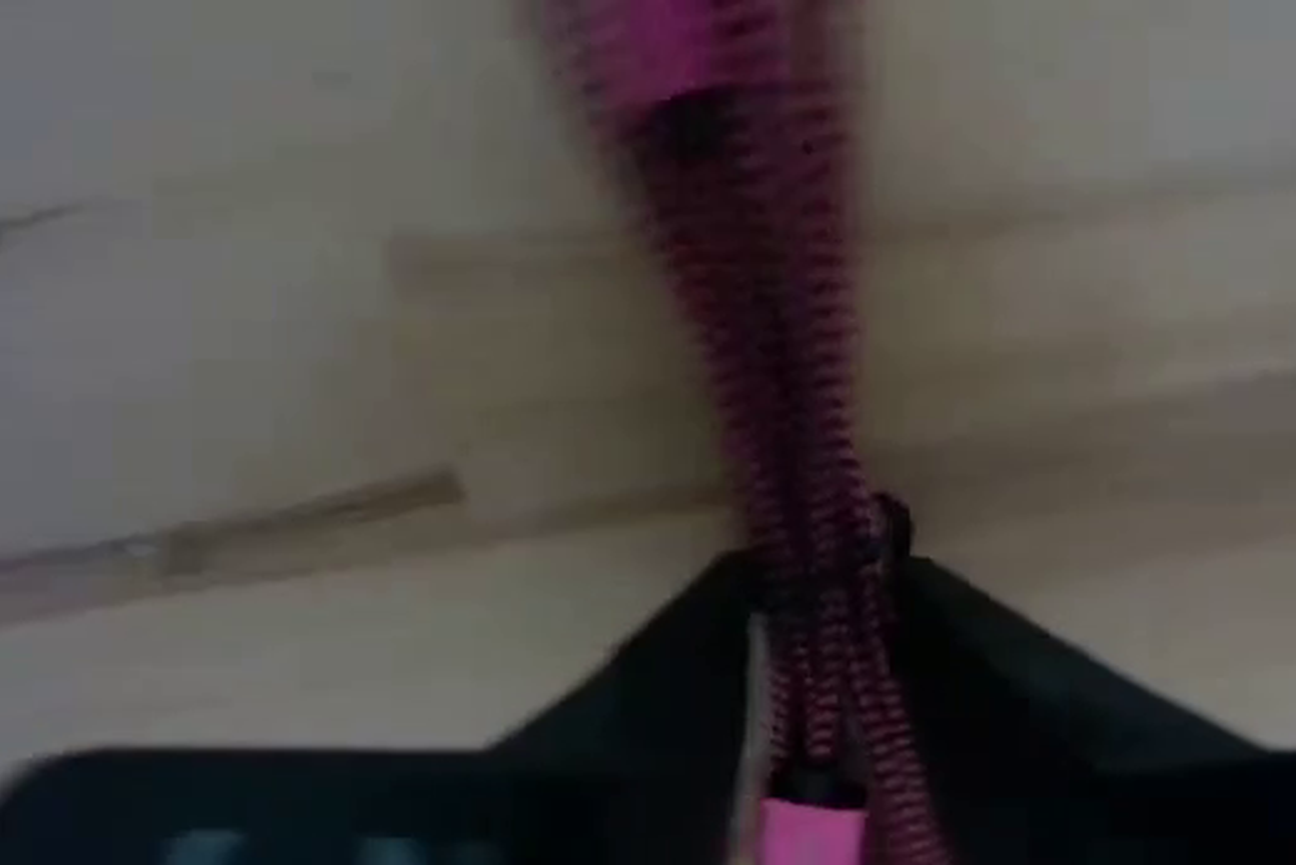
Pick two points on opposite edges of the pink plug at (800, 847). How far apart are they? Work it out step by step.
True size ≈ 1.3 cm
Endpoints: (761, 847), (861, 847)
Size in the image = 861 - 761 = 100 px
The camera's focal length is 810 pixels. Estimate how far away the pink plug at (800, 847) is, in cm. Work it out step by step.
Depth = focal length × true size / size in the image = 810 × 1.3 / 100 = 10.5 cm
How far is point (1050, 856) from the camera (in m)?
0.062
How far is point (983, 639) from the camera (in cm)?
7.8
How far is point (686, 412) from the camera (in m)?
0.094
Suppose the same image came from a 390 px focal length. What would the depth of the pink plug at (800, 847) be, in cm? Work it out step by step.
Depth = focal length × true size / size in the image = 390 × 1.3 / 100 = 5.1 cm
